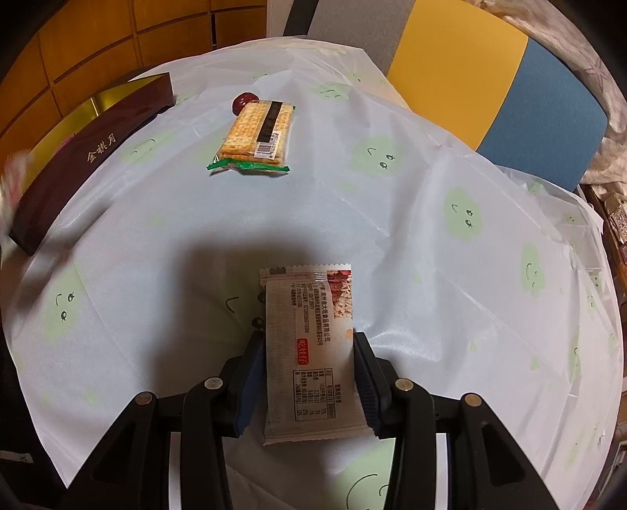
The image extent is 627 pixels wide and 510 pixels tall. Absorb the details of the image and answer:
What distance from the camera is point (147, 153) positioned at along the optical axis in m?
0.180

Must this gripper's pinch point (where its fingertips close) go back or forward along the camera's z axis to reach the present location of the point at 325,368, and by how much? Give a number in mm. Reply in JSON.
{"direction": "back", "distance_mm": 29}

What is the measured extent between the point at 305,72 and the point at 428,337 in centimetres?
36.2

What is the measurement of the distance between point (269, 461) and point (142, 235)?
0.161 metres

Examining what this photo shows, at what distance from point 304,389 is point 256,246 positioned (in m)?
0.087

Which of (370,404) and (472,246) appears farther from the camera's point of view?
(472,246)

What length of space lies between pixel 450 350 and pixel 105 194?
0.301m

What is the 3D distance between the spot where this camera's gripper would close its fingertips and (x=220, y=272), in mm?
64

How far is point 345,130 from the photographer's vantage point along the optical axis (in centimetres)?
20.7

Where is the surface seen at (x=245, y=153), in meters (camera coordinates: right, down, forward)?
(-0.046, -0.092, 0.161)

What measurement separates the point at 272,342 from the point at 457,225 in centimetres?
17.0

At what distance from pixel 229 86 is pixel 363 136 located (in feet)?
0.663

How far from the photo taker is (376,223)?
16.0 centimetres

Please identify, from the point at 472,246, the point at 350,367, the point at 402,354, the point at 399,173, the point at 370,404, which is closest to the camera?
the point at 370,404

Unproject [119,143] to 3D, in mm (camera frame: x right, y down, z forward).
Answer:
(-221, -157, 189)

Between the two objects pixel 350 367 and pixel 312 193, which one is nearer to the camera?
pixel 350 367

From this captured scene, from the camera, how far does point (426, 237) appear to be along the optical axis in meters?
0.160

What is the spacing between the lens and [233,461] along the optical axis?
0.294ft

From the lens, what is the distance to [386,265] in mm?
146

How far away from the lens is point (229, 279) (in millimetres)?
134

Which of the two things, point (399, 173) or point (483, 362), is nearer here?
point (483, 362)

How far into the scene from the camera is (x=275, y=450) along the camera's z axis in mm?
96

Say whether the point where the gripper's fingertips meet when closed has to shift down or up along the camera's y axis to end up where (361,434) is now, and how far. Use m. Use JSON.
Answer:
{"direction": "down", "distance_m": 0.041}

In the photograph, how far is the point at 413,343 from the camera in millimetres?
126

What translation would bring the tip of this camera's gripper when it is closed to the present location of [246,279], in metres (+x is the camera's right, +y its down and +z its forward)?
(-0.035, -0.035, 0.005)

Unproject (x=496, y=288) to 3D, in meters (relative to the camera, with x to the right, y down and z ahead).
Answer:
(0.150, 0.010, 0.147)

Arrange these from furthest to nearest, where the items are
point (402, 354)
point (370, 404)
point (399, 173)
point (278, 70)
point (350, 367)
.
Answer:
point (278, 70), point (399, 173), point (402, 354), point (350, 367), point (370, 404)
